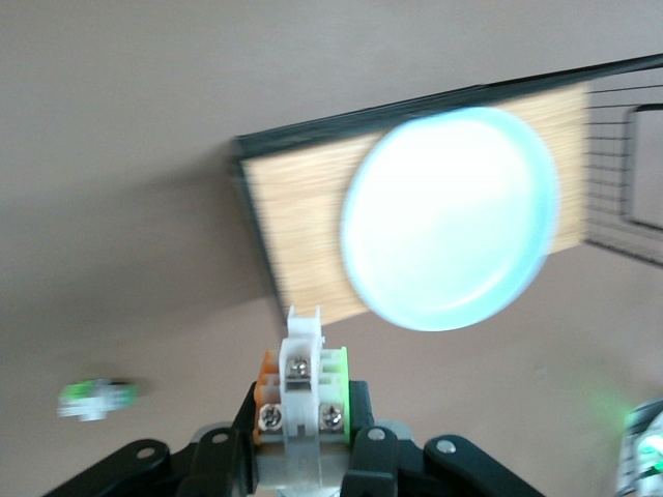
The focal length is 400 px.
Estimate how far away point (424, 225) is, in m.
0.33
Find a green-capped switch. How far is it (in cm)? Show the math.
Position in the image: (95, 399)
Endpoints: (97, 379), (97, 419)
Size in the image = 419 - 379 = 40 px
Physical size ≈ 4.4 cm
Distance = focal length · physical size / size in the image = 400 · 4.4 / 40 = 44.0 cm
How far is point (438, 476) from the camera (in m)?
0.10
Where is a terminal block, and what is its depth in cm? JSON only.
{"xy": [301, 388], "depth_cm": 12.2}
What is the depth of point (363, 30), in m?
0.42
